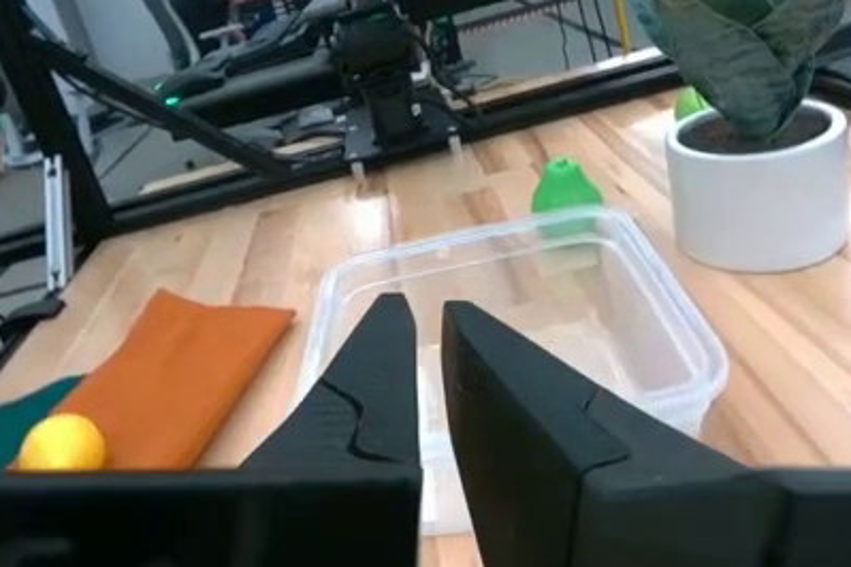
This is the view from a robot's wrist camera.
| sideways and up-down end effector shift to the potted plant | right 0.187 m and up 0.033 m |
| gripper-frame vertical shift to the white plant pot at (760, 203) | down 0.074 m |
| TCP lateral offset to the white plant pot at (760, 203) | right 0.217 m |
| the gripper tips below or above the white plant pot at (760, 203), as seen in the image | below |
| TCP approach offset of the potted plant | 0.269 m |
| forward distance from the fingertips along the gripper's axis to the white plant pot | 0.265 m |
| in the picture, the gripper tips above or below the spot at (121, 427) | above |
